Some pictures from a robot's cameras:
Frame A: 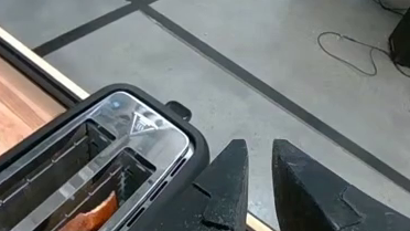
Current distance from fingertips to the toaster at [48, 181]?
Approximately 25.7 cm.
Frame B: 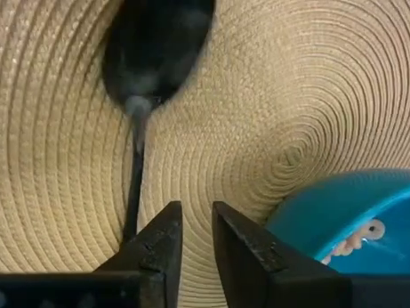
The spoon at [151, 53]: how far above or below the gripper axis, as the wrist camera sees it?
Up by 5.7 cm.
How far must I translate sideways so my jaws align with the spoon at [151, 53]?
Left by 1.8 cm.
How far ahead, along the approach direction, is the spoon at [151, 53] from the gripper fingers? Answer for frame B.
Approximately 3.1 cm.
